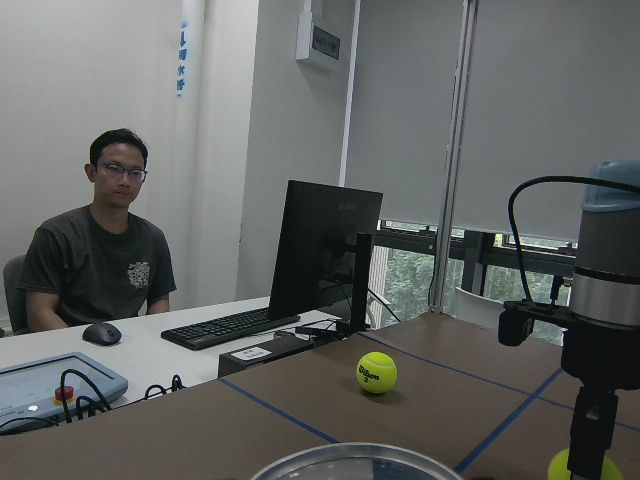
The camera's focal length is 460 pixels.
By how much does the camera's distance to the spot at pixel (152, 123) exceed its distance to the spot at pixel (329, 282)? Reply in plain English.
It's 137.1 cm farther away.
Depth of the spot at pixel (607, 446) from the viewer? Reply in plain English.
41.5 cm, roughly.
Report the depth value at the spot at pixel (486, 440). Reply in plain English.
The depth is 66.0 cm.
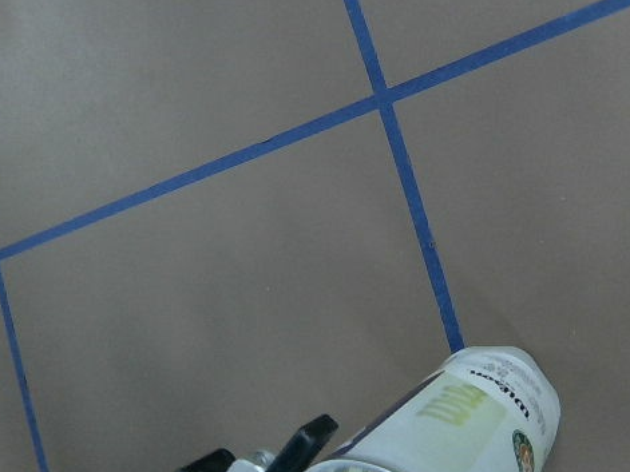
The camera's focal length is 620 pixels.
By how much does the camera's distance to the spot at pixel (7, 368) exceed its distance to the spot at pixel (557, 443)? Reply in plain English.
It's 20.5 cm farther away.
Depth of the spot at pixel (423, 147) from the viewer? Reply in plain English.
40.2 cm, roughly.
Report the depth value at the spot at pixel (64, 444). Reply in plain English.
The depth is 56.1 cm.
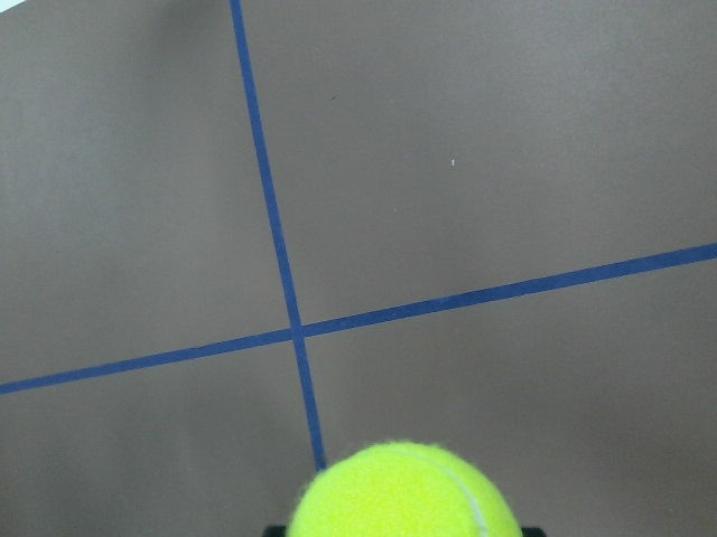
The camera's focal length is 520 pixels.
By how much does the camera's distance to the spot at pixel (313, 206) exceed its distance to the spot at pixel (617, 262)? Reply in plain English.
It's 7.2 cm farther away.
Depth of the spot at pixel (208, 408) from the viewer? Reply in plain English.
45.3 cm, roughly.
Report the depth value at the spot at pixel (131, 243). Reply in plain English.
The depth is 48.6 cm.
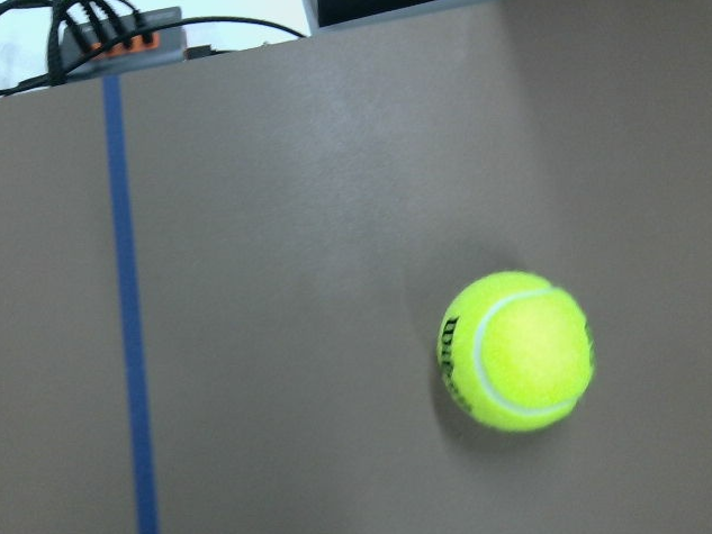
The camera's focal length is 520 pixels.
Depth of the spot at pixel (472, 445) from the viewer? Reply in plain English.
23.3 cm, roughly.
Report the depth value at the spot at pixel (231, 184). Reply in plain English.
The depth is 25.9 cm.
